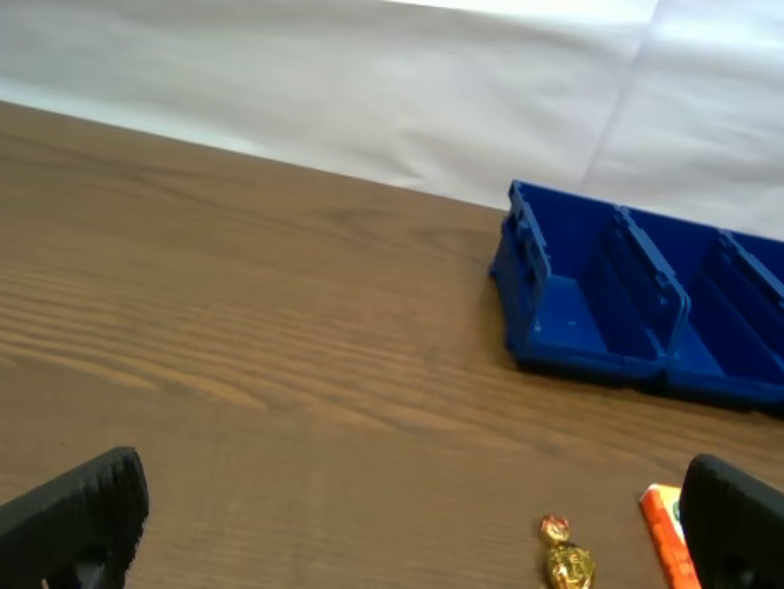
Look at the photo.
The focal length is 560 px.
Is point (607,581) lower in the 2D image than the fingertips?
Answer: Yes
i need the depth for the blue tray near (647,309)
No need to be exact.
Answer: ~40 cm
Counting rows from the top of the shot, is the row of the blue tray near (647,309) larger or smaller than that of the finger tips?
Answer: Smaller
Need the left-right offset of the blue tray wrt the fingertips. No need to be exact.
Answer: Right 16 cm
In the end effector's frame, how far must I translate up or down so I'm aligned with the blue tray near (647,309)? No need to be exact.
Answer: Down 12 cm
